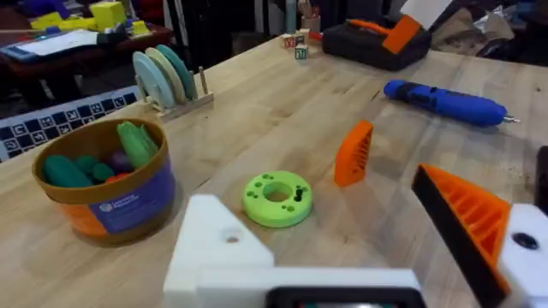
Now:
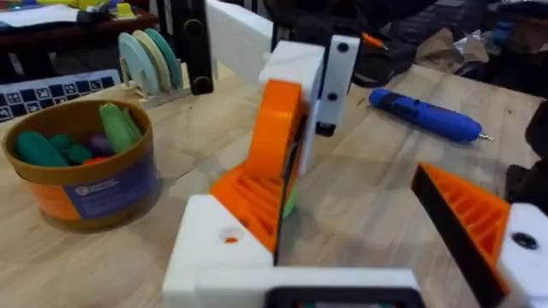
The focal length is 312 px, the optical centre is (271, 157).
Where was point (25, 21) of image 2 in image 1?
[50, 49]
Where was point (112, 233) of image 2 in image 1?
[138, 246]
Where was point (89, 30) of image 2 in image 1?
[109, 50]
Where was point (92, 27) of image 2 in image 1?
[112, 47]
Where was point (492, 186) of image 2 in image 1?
[522, 171]
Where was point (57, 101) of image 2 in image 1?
[86, 121]
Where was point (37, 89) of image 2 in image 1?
[67, 111]
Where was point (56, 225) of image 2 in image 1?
[86, 241]
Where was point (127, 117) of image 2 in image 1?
[143, 133]
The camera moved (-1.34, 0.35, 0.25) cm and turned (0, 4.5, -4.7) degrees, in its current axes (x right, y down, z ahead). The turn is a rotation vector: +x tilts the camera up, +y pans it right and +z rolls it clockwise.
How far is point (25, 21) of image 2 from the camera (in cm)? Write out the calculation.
Match in image 1: (50, 49)
Lens distortion: small
Corrected for the turn = (50, 49) rotated by (0, -4.5, 4.7) degrees = (21, 23)
Shift in x = 21 − 25 = -4 px, too small to triangulate
Depth ≈ 115.6 cm
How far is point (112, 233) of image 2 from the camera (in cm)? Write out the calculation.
Match in image 1: (138, 246)
Lens distortion: small
Corrected for the turn = (138, 246) rotated by (0, -4.5, 4.7) degrees = (101, 237)
Shift in x = 101 − 112 = -11 px
Pixels from centre = 101 − 271 = -170 px
Depth = (focal length × move right − pixels from centre × move ahead) ÷ shift = (312 × (-1.34) − (-170) × 0.25) ÷ (-11) = (-418.08 − (-42.5)) ÷ (-11) = -375.58 ÷ (-11) = 34.1 cm
